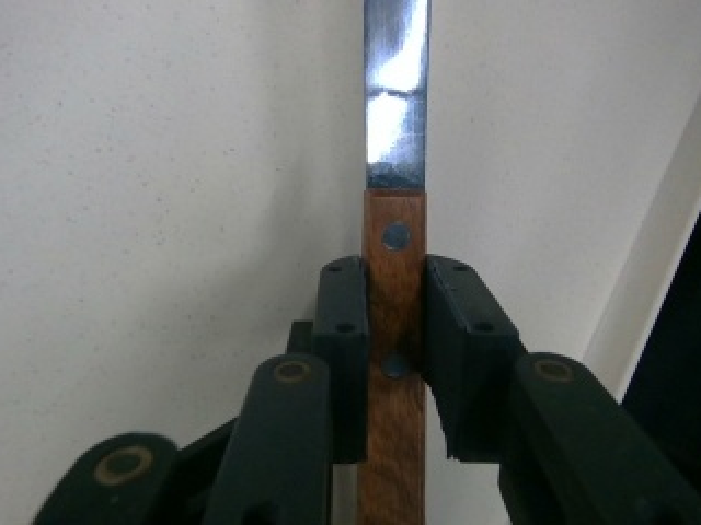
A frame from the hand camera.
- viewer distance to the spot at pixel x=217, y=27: 121 mm
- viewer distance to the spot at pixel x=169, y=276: 113 mm
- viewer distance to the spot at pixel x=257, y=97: 123 mm
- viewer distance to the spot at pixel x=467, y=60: 148 mm
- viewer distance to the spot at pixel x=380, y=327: 96 mm
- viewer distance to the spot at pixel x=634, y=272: 167 mm
